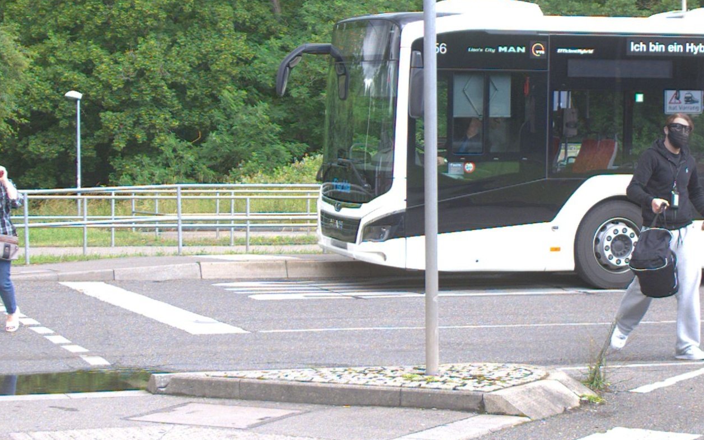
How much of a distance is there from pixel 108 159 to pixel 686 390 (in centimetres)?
5312

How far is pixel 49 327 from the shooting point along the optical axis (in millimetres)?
15964

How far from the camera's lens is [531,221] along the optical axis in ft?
65.4

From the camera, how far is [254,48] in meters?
61.7

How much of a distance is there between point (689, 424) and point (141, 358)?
4.67 meters

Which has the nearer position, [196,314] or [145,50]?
[196,314]

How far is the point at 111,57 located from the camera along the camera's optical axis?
6141 cm

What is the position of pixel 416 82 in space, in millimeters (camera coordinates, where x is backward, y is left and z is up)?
(-19444, -655, 1390)

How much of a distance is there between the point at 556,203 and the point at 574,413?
30.0 feet

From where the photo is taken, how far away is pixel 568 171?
20.0 meters

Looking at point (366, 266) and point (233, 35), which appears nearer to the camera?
point (366, 266)

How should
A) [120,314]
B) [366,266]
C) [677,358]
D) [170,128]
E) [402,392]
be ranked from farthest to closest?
1. [170,128]
2. [366,266]
3. [120,314]
4. [677,358]
5. [402,392]

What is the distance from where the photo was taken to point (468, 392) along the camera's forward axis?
11.0 meters

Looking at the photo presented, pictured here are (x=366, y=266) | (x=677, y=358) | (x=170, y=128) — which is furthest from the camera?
(x=170, y=128)

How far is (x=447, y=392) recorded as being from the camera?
11.0 meters

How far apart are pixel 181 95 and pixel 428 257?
41.8m

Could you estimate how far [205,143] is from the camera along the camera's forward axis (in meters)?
60.5

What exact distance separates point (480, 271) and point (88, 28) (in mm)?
48643

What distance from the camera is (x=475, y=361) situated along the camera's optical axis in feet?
45.2

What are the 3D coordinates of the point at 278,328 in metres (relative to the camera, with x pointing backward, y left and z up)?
(-16.09, 0.61, -0.91)

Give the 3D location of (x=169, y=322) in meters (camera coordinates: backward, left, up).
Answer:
(-16.53, 1.58, -0.88)

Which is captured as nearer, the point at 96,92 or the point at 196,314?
the point at 196,314

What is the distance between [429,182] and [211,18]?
48187 millimetres
